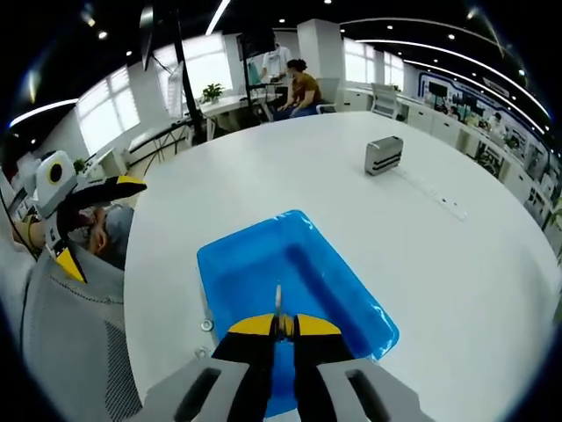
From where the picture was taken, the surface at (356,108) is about 238.8 cm away.
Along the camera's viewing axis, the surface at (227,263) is 20.0 cm out.
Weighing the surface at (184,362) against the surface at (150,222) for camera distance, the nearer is the surface at (184,362).
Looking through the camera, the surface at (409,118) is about 170.0 cm away.
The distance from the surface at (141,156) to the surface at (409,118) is 479.7 cm.
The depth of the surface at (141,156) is 288.7 cm.
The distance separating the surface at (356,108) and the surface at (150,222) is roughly 314.3 cm.
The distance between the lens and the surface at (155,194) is 37.9 cm.
